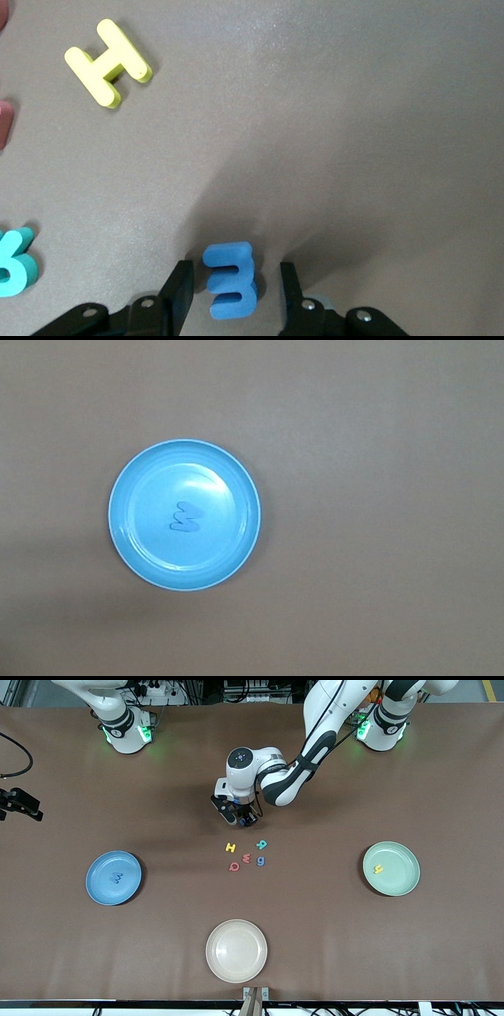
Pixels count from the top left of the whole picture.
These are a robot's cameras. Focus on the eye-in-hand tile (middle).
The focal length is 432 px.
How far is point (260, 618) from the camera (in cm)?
59.6
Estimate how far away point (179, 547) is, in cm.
57.9
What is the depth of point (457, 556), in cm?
58.2
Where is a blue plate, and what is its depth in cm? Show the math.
Location: (136, 545)
Opposite edges: (107, 515), (260, 515)
Size in the image = 260 - 107 = 153 px
Real size ~ 19.9 cm
Depth = focal length * real size / size in the image = 432 * 19.9 / 153 = 56.2 cm
